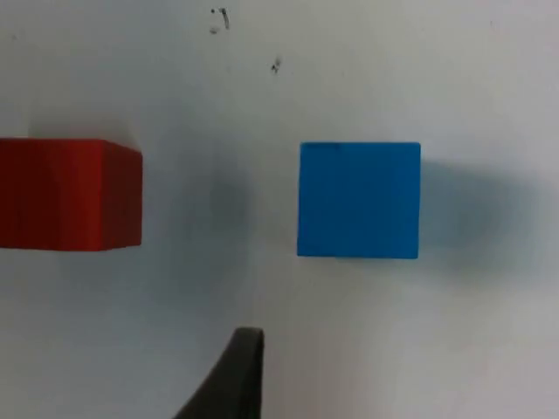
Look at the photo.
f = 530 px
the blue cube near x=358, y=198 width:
1.9 inches.
